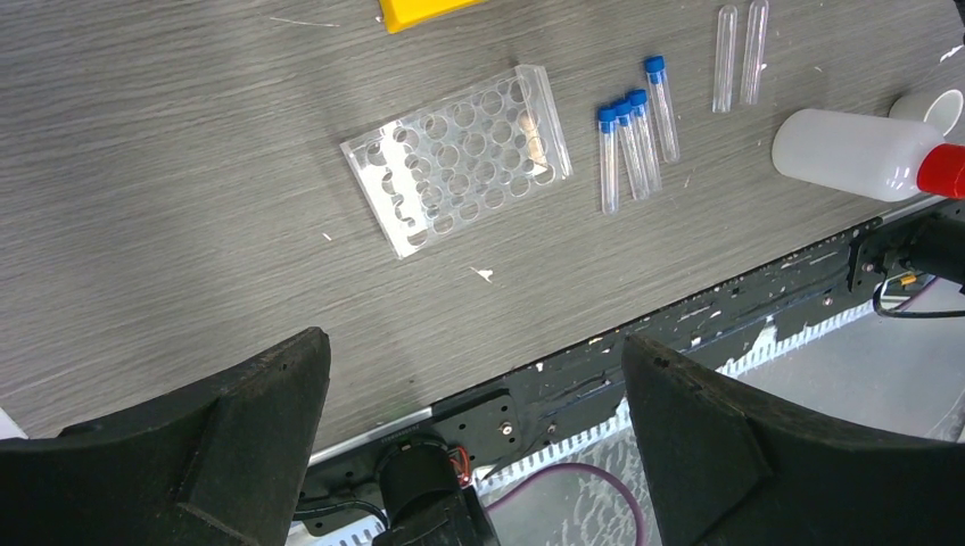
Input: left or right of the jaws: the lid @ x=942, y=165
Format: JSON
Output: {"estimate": "right"}
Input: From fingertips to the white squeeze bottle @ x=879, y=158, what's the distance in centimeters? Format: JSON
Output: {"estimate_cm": 37.2}
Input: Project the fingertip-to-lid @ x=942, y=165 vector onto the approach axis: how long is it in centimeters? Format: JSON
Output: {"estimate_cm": 18.6}
